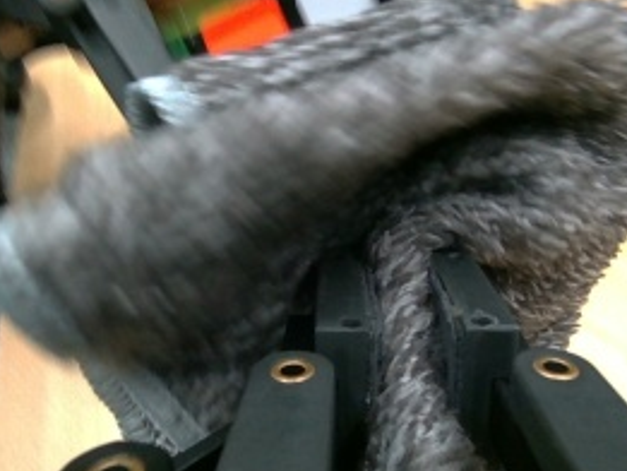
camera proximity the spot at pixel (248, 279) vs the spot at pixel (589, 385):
The spot at pixel (589, 385).
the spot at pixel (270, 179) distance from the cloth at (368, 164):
0.016m.
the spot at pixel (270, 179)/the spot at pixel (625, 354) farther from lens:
The spot at pixel (625, 354).
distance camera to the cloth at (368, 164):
0.081m.
